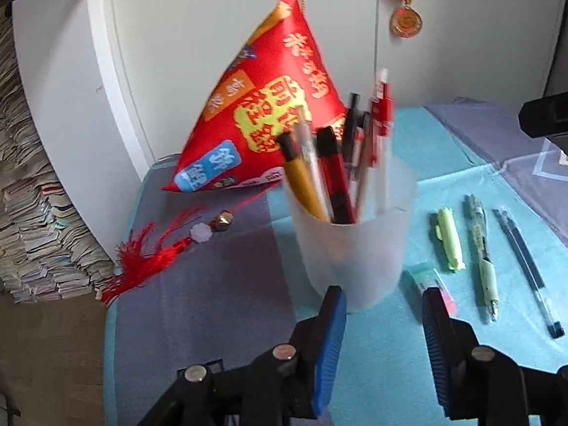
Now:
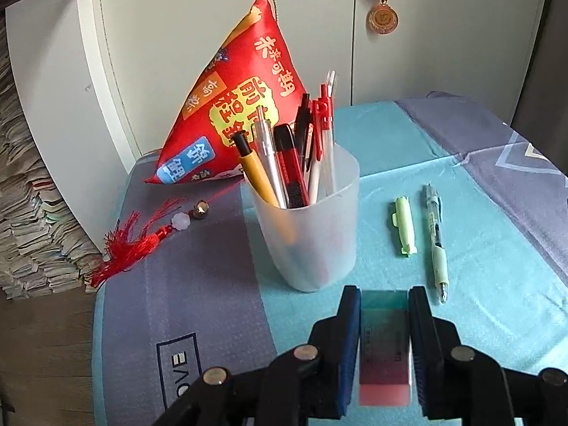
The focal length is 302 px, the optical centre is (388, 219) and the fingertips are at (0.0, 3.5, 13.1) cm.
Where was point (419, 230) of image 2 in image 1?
[465, 243]
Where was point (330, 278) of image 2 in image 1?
[375, 297]
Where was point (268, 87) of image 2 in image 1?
[300, 87]
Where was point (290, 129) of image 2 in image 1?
[335, 132]
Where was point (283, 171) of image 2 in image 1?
[326, 179]
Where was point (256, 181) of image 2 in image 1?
[300, 188]
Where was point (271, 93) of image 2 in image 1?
[303, 94]
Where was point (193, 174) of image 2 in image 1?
[216, 181]
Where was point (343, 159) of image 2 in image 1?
[396, 166]
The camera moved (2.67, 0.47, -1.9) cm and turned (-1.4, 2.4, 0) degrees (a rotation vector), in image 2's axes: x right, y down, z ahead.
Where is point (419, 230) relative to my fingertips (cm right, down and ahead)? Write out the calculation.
In image 1: (465, 243)
Lens distortion: small
Without the rotation = (465, 243) rotated by (1.4, -2.4, 0) degrees = (452, 235)
Disparity in x = 452 - 419 = 33 px
Pixels from centre = 452 - 388 = 64 px
Depth = (focal length * move right - pixels from centre * move ahead) / disparity = (302 * 2.67 - 64 * (-1.9)) / 33 = (806.34 - (-121.6)) / 33 = 927.94 / 33 = 28.1 cm
Right of the camera = (x - centre x) * depth / focal length = (419 - 388) * 28.1 / 302 = 2.9 cm
Down from the camera = (y - centre y) * depth / focal length = (230 - 219) * 28.1 / 302 = 1.0 cm
Offset = (right, down, depth) - fingertips = (2.9, 1.0, 28.1) - (0.0, 3.5, 13.1) = (2.9, -2.5, 15.0) cm
Between the fingers? no
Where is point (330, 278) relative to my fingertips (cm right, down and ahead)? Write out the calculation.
In image 1: (375, 297)
Lens distortion: small
Without the rotation = (375, 297) rotated by (1.4, -2.4, 0) degrees = (362, 289)
Disparity in x = 362 - 330 = 32 px
Pixels from centre = 362 - 388 = -26 px
Depth = (focal length * move right - pixels from centre * move ahead) / disparity = (302 * 2.67 - (-26) * (-1.9)) / 32 = (806.34 - 49.4) / 32 = 756.94 / 32 = 23.7 cm
Right of the camera = (x - centre x) * depth / focal length = (330 - 388) * 23.7 / 302 = -4.6 cm
Down from the camera = (y - centre y) * depth / focal length = (278 - 219) * 23.7 / 302 = 4.6 cm
Offset = (right, down, depth) - fingertips = (-4.6, 4.6, 23.7) - (0.0, 3.5, 13.1) = (-4.6, 1.1, 10.6) cm
Between the fingers? no
